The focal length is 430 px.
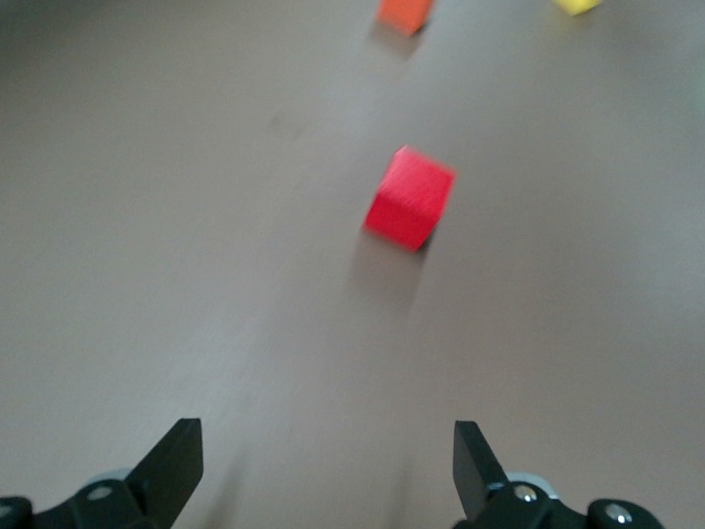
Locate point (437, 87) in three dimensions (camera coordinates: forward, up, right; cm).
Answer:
(45.4, 19.4, 8.7)

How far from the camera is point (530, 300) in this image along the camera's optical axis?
345mm

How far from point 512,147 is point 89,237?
0.386m

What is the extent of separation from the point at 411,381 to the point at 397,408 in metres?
0.021

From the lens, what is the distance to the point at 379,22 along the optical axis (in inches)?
19.05

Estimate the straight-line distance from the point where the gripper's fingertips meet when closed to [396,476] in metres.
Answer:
0.112

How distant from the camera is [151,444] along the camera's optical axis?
227 mm

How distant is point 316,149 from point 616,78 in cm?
46.6

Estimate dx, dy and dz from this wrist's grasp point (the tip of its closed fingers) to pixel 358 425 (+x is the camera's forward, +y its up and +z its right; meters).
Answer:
(0.096, -0.034, 0.012)

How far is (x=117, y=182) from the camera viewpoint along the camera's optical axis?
29.8cm

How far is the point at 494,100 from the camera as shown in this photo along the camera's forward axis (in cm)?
47.0

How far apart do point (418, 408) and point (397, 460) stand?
1.39 inches

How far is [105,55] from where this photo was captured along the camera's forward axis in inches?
13.87

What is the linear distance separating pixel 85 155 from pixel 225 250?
123 mm

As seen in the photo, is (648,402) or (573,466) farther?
(648,402)

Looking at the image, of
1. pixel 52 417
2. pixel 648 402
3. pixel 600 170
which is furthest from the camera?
pixel 600 170

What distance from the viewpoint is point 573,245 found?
390 millimetres

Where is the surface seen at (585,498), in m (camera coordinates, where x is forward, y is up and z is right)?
(0.276, -0.150, 0.150)

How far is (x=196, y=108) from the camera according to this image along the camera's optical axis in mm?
350

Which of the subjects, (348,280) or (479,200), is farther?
(479,200)

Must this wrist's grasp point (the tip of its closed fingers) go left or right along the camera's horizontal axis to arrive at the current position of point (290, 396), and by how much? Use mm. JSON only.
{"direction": "left", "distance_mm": 30}

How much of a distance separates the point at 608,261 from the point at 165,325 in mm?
376

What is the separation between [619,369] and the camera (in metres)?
0.335

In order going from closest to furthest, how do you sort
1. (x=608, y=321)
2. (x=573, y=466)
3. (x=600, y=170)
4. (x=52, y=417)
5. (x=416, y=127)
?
(x=52, y=417) < (x=573, y=466) < (x=608, y=321) < (x=416, y=127) < (x=600, y=170)

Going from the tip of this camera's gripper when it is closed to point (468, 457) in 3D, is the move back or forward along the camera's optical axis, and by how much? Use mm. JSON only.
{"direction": "back", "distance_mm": 36}

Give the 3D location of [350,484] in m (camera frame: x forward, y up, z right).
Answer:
(0.244, -0.123, -0.003)

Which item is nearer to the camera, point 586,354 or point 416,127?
point 586,354
